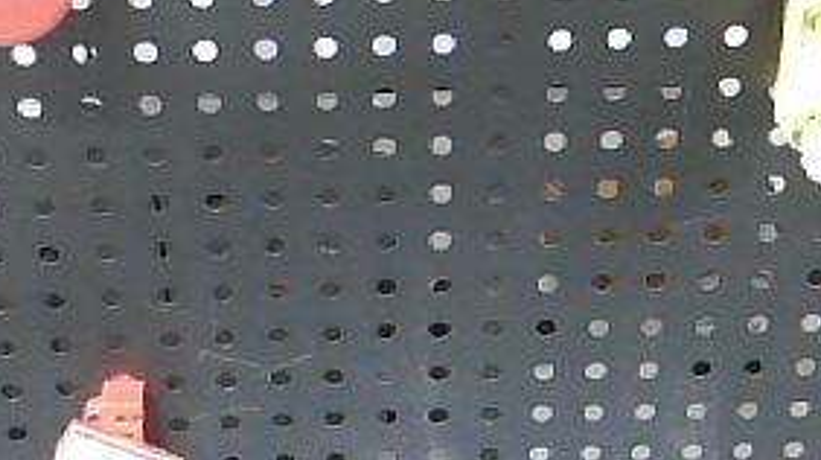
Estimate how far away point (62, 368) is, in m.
0.42
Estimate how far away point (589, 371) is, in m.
0.43
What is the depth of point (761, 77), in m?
0.39
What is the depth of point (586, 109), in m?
0.39
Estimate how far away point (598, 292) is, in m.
0.42
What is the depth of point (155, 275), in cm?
41.1
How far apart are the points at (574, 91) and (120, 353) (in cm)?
15.5
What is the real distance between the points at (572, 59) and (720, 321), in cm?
9.9
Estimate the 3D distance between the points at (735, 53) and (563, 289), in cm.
8.6
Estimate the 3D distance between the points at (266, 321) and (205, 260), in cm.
2.8
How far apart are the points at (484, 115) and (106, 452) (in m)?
0.15
